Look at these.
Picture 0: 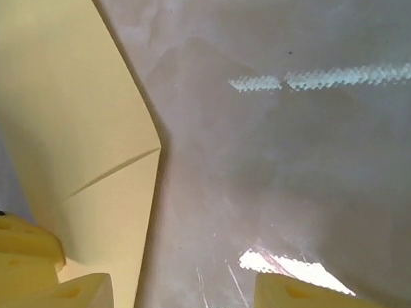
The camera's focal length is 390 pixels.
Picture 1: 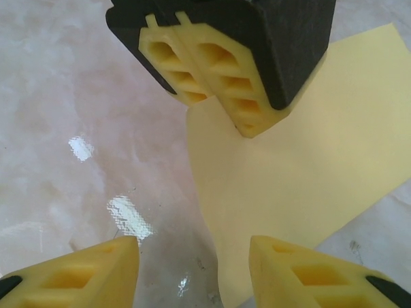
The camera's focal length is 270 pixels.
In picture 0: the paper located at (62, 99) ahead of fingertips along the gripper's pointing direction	3 inches
